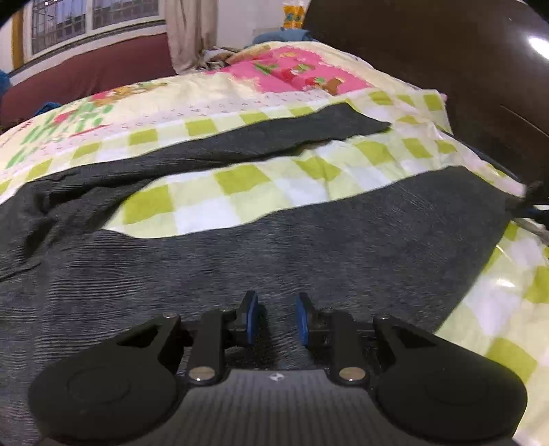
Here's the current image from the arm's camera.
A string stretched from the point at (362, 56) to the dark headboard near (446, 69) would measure 16.0 inches.
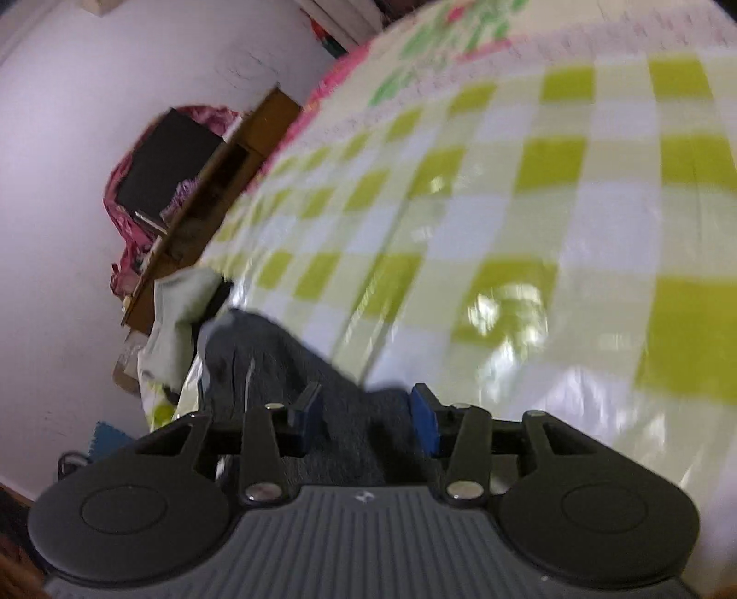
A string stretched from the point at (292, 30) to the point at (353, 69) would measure 63.7 inches.
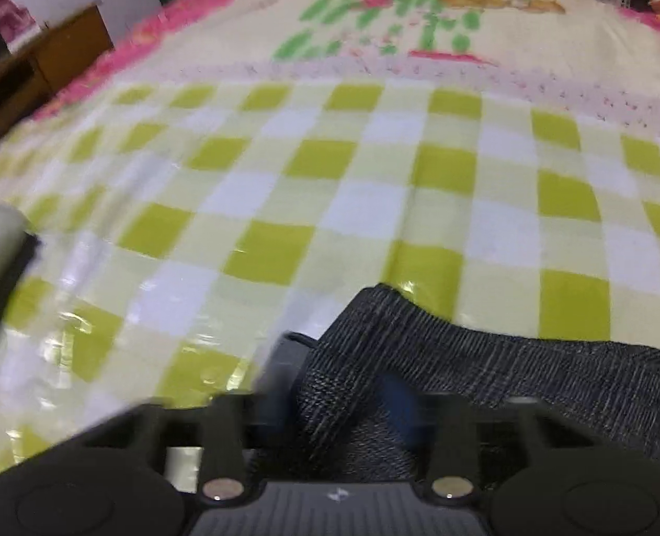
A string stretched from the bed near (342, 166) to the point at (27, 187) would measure 18.6 inches.
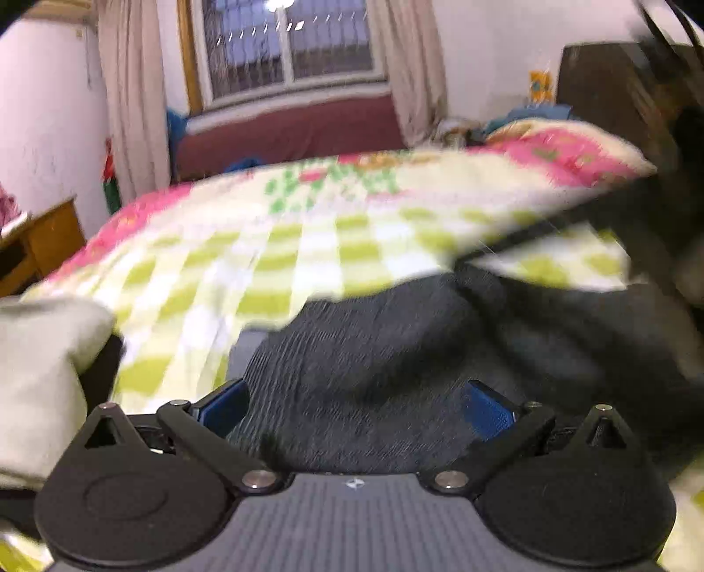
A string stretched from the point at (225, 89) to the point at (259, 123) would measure 22.4 inches.
